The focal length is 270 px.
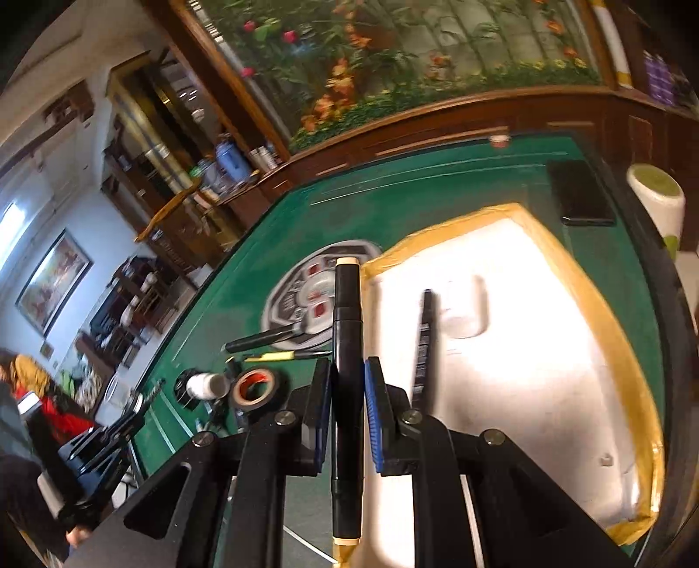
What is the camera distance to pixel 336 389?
0.368 feet

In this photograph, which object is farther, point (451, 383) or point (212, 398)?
point (212, 398)

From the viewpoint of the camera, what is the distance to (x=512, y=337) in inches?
7.00

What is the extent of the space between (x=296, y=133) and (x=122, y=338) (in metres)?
3.739

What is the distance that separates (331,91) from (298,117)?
308 millimetres

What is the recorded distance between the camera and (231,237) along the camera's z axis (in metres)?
2.055

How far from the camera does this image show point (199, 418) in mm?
301

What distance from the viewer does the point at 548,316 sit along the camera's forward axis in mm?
167

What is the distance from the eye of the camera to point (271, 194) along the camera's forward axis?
1577 mm

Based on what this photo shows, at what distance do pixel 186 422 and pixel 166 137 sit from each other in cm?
239.1

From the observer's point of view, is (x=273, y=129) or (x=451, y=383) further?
(x=273, y=129)

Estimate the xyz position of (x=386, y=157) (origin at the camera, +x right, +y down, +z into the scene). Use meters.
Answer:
(0.091, -0.324, 0.574)

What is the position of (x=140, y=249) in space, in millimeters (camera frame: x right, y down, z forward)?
(-3672, -794, 3655)

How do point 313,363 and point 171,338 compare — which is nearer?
point 313,363

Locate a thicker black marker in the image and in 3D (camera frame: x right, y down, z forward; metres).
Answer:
[347, 385], at (0.000, 0.040, 0.113)

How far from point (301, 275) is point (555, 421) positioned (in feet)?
1.221

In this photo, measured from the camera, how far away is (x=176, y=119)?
162.7cm

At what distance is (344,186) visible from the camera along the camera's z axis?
0.593 metres
